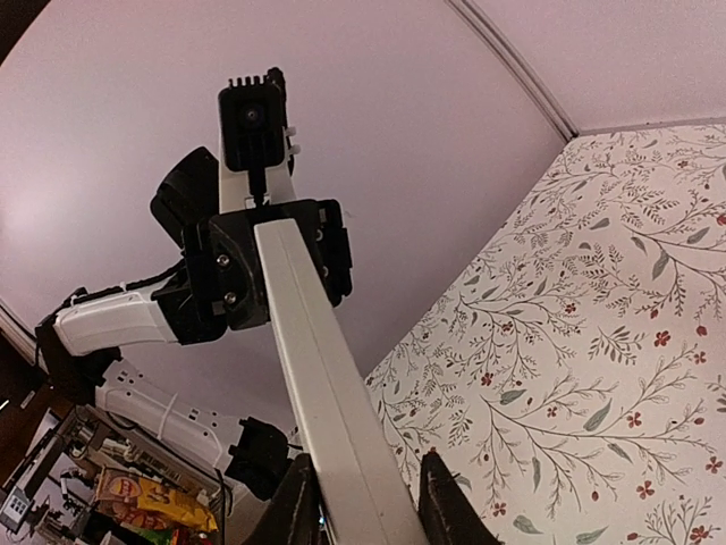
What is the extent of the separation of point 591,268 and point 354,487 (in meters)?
0.426

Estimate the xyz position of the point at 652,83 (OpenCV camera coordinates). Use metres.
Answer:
(0.431, -0.279, 0.421)

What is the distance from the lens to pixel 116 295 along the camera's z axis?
13.47 inches

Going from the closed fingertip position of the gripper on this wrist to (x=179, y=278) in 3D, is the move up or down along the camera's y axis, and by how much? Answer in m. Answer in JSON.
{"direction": "up", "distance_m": 0.045}

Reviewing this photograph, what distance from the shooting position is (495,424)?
1.206 feet

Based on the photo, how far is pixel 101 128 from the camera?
1.703ft

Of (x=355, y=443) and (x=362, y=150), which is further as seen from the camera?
(x=362, y=150)

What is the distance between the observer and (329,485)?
8.0 centimetres

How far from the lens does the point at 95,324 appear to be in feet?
1.122

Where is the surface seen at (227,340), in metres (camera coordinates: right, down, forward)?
(-0.238, 0.120, 0.638)

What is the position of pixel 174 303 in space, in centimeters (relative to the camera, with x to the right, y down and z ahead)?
(-16.9, 2.9, 31.4)

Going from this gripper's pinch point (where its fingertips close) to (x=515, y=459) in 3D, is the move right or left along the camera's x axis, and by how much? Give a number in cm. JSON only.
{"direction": "right", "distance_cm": 14.0}

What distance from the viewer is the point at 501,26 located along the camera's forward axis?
586mm

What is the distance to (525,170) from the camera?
696 millimetres

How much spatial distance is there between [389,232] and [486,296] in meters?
0.206

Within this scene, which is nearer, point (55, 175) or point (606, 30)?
point (606, 30)

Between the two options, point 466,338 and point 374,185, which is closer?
point 466,338

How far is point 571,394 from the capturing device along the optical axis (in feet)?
1.043

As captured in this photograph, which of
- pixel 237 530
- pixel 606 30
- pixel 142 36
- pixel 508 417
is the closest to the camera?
pixel 508 417

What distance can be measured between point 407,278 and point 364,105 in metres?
0.309

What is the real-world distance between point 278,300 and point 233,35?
0.601m

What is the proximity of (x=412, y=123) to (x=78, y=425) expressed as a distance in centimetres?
99.6

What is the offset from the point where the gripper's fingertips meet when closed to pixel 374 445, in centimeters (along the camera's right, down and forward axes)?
(0.1, -1.0, -0.5)

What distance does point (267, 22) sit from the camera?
54.5cm

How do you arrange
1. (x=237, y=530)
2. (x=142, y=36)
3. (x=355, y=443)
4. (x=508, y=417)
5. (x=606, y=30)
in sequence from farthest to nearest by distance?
(x=237, y=530) > (x=142, y=36) > (x=606, y=30) > (x=508, y=417) > (x=355, y=443)

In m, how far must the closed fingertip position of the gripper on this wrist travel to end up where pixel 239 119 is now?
0.187

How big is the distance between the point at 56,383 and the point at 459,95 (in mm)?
775
